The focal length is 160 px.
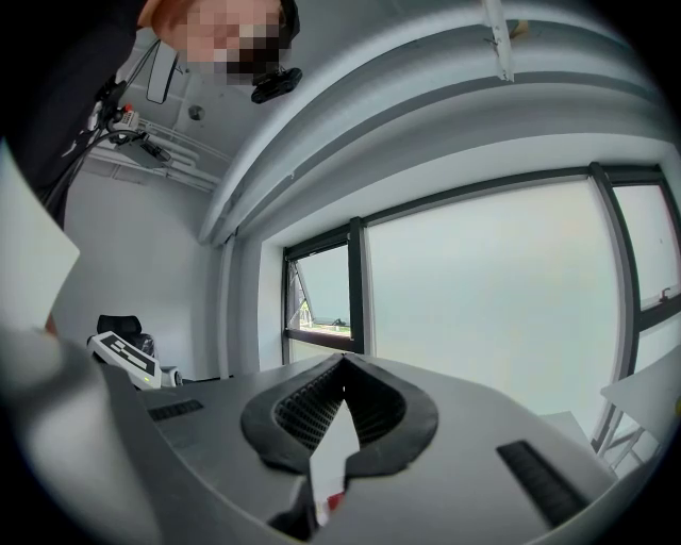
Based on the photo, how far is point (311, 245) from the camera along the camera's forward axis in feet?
4.516

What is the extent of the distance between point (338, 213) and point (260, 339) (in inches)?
49.69

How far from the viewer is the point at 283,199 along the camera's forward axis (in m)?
1.170

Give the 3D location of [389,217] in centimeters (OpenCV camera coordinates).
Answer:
(30.4, -36.5, 98.7)

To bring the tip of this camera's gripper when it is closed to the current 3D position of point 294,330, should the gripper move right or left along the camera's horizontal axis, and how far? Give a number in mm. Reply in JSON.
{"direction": "left", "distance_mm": 444}

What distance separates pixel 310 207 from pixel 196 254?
71.04 inches

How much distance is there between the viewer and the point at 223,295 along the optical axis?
1591 millimetres

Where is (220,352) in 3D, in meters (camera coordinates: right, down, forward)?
(-1.424, 0.919, 1.501)

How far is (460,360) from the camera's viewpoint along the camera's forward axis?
673 millimetres

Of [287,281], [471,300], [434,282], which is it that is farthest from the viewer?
[287,281]

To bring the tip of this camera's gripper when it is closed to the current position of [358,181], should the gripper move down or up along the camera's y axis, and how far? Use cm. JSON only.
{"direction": "up", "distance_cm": 54.3}

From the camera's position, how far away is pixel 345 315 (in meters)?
1.400

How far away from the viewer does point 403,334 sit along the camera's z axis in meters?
0.888

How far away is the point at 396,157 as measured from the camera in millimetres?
649

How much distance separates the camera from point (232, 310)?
1.764m

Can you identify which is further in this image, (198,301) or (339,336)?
(198,301)

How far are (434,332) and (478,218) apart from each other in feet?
2.165

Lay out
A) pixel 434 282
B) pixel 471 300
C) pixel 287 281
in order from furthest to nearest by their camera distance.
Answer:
1. pixel 287 281
2. pixel 434 282
3. pixel 471 300

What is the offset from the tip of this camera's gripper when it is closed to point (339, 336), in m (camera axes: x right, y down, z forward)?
(-0.014, 0.386, 0.975)

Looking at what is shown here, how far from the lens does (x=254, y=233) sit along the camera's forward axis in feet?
5.241

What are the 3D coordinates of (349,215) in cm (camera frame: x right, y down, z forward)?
(4.4, -39.4, 104.6)

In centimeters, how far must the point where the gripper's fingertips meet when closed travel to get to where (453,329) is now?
88.1

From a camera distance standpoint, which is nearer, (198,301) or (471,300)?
(471,300)

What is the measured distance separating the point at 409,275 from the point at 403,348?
1.442 feet

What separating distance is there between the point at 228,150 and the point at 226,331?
2.351 meters

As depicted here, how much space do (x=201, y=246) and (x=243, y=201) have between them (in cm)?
126.0

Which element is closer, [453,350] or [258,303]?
[453,350]
